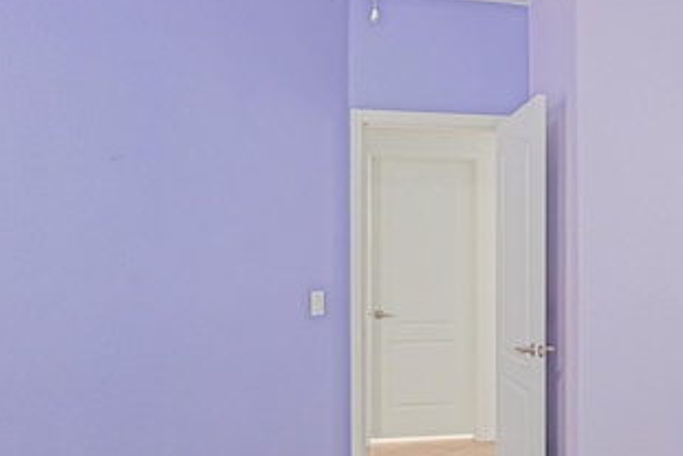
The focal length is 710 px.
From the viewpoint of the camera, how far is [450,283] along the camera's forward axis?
5.06 metres

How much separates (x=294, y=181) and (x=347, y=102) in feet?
1.77

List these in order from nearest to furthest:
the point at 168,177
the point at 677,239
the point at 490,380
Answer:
the point at 677,239 < the point at 168,177 < the point at 490,380

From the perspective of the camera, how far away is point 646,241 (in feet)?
8.55

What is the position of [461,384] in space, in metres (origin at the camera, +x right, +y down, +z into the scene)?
(0.88, 1.14, 5.06)

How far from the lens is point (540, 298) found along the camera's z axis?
2919 mm

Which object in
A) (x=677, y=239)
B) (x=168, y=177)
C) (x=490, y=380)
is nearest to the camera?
(x=677, y=239)

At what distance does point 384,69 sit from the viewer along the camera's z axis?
144 inches

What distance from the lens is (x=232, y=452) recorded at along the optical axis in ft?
10.3

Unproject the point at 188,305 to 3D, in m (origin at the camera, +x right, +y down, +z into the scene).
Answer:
(-0.60, 0.32, 3.00)

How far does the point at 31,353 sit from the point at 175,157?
91cm

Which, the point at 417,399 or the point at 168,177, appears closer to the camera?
the point at 168,177

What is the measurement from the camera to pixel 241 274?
321 centimetres

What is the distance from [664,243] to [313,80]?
184 centimetres

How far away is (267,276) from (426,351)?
2.10 meters

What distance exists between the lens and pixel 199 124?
308cm

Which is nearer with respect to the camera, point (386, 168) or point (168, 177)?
point (168, 177)

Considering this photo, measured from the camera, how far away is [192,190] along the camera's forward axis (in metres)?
3.05

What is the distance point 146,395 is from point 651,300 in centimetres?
198

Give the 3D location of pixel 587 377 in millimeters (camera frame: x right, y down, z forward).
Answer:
(1008, 616, 2757)

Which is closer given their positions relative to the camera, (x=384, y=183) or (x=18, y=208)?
(x=18, y=208)

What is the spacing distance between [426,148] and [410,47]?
4.66ft

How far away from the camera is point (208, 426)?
120 inches
